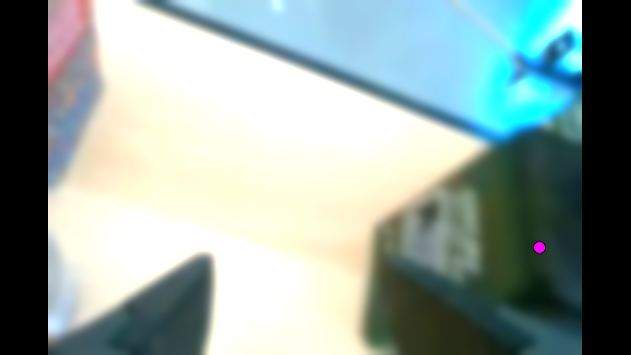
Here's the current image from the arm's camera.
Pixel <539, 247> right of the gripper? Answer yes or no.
yes
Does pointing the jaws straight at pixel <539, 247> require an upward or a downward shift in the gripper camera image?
up
